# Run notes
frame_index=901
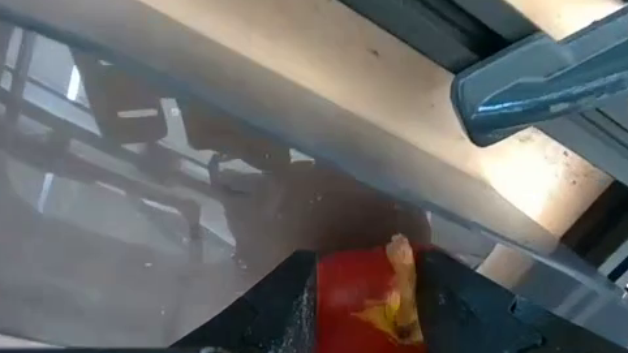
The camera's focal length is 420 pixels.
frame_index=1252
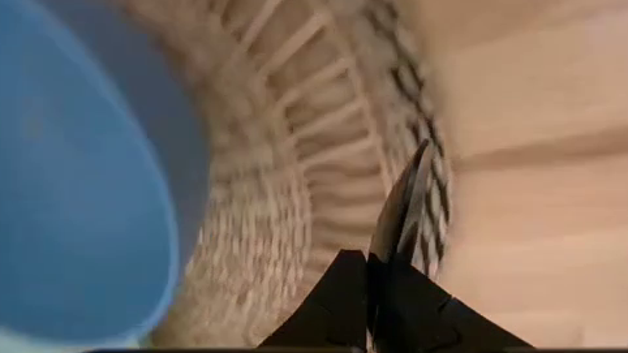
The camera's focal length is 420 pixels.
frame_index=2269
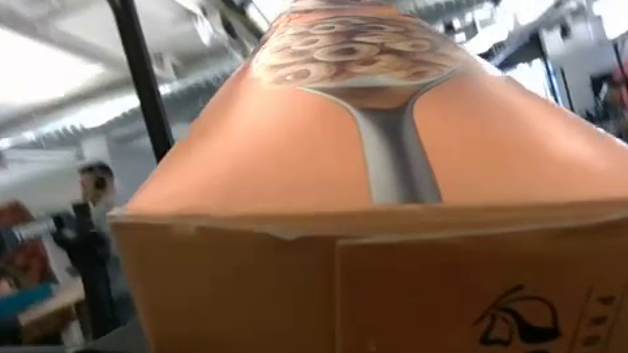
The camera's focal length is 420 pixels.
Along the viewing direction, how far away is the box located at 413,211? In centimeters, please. About 4.9 centimetres.
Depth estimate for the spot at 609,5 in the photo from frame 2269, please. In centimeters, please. It's 453.8 centimetres away.
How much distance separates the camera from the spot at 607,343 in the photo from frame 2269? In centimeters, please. 5.4 centimetres or so.
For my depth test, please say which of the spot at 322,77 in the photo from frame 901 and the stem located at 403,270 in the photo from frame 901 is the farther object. Farther: the spot at 322,77 in the photo from frame 901
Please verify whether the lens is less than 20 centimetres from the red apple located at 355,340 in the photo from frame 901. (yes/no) yes
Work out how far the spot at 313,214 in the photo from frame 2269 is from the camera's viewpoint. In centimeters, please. Somewhere near 4.9 centimetres.
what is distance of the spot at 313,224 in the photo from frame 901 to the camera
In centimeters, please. It's 14.4 centimetres away.
